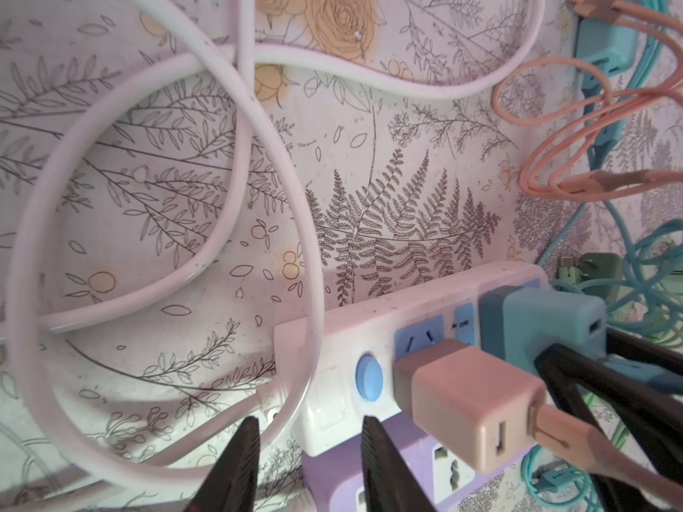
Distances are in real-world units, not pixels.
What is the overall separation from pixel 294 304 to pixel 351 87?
0.111 meters

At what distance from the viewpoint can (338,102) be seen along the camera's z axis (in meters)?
0.153

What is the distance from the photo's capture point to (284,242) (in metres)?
0.140

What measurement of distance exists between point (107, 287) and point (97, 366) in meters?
0.030

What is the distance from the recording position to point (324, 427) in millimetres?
121

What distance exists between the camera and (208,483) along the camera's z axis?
0.061m

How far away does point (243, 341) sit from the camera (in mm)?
131

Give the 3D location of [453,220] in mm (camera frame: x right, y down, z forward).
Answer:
(73, -22, 202)

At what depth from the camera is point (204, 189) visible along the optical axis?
4.72 inches

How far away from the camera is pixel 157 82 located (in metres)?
0.109

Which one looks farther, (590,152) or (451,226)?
(590,152)

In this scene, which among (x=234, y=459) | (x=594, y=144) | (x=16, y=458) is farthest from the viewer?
(x=594, y=144)

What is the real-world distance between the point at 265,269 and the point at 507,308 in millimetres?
125

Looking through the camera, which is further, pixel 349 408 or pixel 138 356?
pixel 349 408

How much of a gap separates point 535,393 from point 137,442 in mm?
162

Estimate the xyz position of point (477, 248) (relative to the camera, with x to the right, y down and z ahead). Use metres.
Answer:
(0.096, -0.004, 0.216)

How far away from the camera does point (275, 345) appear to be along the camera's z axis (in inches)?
5.15
